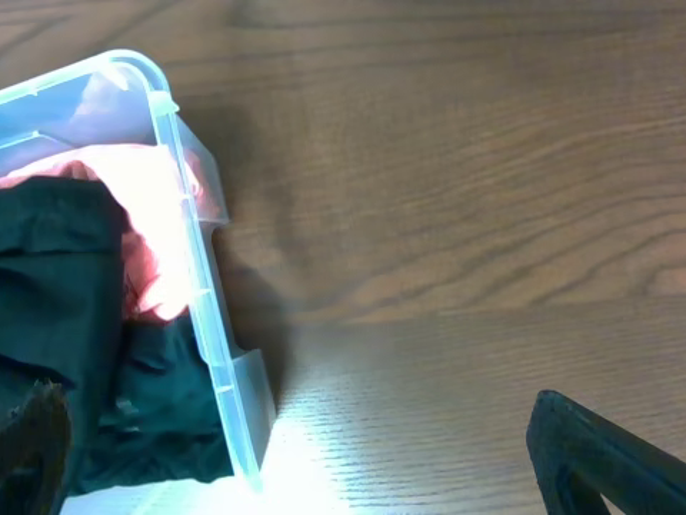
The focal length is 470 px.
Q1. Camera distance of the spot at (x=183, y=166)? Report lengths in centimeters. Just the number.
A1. 23.6

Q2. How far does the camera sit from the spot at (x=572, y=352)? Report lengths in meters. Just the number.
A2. 0.354

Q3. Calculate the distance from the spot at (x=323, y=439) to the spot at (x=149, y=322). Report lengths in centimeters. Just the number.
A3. 16.3

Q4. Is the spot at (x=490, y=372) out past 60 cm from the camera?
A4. no

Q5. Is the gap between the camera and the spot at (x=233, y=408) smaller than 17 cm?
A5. no

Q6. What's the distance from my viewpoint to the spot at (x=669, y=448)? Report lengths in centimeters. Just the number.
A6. 35.1

